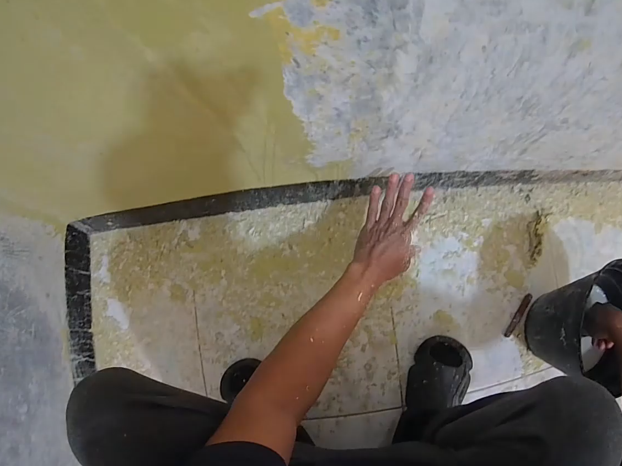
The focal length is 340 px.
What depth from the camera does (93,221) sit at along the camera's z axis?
65.1cm

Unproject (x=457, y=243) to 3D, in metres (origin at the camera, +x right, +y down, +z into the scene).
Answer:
(0.297, 0.020, 0.642)

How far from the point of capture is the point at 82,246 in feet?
2.221

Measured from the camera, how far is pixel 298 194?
0.637 metres

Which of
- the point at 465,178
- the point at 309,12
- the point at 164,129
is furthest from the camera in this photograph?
the point at 465,178

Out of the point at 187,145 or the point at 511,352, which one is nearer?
the point at 187,145

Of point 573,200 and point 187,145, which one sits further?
point 573,200

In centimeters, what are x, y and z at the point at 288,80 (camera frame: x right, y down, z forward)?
(-2.4, -15.1, 31.1)

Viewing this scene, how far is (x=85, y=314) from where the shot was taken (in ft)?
2.135

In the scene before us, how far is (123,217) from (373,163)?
0.531 meters

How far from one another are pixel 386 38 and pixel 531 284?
0.606 m

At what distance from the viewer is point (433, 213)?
0.651 metres

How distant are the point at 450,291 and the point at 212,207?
19.69 inches

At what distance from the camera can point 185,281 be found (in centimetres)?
67.5

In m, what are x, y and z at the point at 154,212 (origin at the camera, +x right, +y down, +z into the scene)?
(-0.329, -0.043, 0.656)

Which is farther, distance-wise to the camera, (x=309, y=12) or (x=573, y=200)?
(x=573, y=200)

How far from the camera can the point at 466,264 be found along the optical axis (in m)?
0.635

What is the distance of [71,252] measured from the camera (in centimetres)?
63.3

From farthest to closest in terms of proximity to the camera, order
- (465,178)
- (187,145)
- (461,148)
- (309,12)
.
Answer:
(465,178) > (461,148) > (187,145) > (309,12)

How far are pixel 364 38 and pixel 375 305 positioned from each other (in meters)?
0.494

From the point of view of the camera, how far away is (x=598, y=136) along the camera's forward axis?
40.8 cm

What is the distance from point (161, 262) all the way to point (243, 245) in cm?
19.4

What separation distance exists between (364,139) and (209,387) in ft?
1.827
